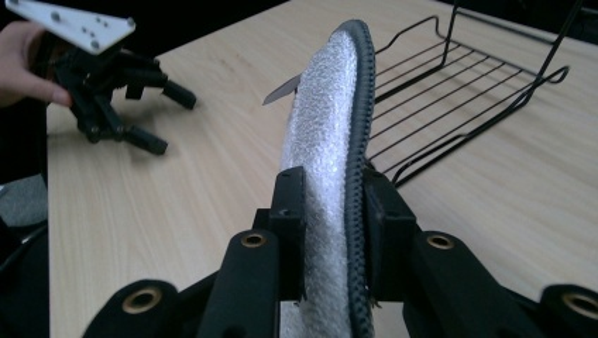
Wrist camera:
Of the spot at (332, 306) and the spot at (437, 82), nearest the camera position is the spot at (332, 306).
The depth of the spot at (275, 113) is 36.3 cm.
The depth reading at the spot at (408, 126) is 31.2 cm.
